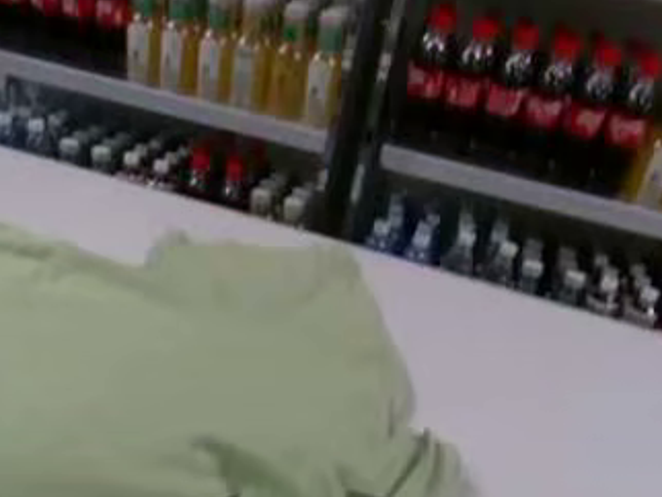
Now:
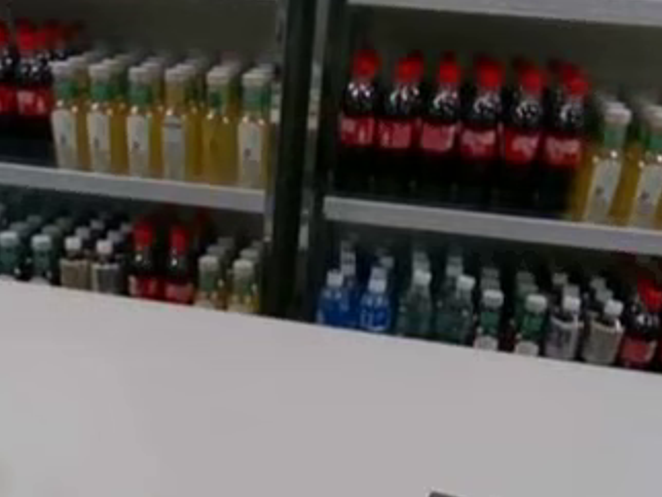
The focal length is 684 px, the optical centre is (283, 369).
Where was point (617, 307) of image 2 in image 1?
[654, 294]
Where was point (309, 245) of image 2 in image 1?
[359, 198]
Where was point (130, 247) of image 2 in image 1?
[186, 170]
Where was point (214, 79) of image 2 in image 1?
[292, 12]
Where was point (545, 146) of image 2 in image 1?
[609, 124]
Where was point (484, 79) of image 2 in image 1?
[559, 48]
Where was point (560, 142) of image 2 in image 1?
[625, 122]
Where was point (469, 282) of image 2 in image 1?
[512, 249]
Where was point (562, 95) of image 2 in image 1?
[634, 75]
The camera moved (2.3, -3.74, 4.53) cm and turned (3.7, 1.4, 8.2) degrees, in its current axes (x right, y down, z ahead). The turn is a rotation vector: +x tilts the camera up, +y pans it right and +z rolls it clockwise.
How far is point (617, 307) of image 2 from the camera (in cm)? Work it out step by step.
In image 1: (654, 294)
Lens distortion: small
Corrected for the turn = (654, 294) rotated by (-3.7, -1.4, -8.2) degrees = (619, 289)
Disparity in y = 289 - 307 = -18 px
Pixels from centre = 289 - 369 = -80 px
Depth = (focal length * move down - pixels from centre * move ahead) / disparity = (684 * (-3.74) - (-80) * 4.53) / (-18) = (-2558.16 - (-362.4)) / (-18) = -2195.76 / (-18) = 122.0 cm
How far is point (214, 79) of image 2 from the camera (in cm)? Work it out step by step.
In image 1: (292, 12)
Lens distortion: small
Corrected for the turn = (292, 12) rotated by (-3.7, -1.4, -8.2) degrees = (229, 69)
Disparity in x = 229 - 214 = 15 px
Pixels from centre = 229 - 283 = -54 px
Depth = (focal length * move right - pixels from centre * move ahead) / disparity = (684 * 2.3 - (-54) * 4.53) / 15 = (1573.2 - (-244.62)) / 15 = 1817.82 / 15 = 121.2 cm
